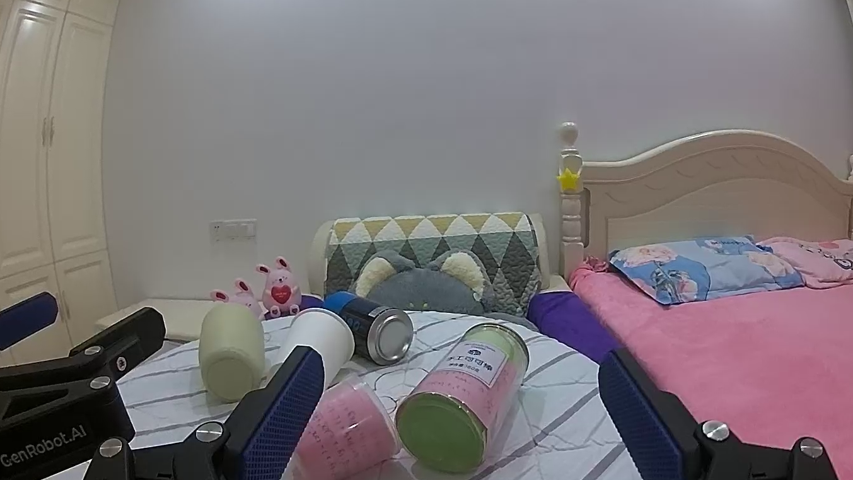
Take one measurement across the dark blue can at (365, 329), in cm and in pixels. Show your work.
Physical size ≈ 6.1 cm
Endpoints: (357, 354), (374, 302)
Size in the image = √((374 − 357)² + (354 − 302)²) = 55 px
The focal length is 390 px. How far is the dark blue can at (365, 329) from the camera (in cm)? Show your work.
Depth = focal length × physical size ÷ size in the image = 390 × 6.1 ÷ 55 = 43.3 cm
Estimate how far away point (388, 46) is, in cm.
125.6
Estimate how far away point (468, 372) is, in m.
0.260
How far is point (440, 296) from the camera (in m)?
1.025
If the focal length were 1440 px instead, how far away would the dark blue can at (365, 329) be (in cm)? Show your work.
Depth = focal length × physical size ÷ size in the image = 1440 × 6.1 ÷ 55 = 159.7 cm
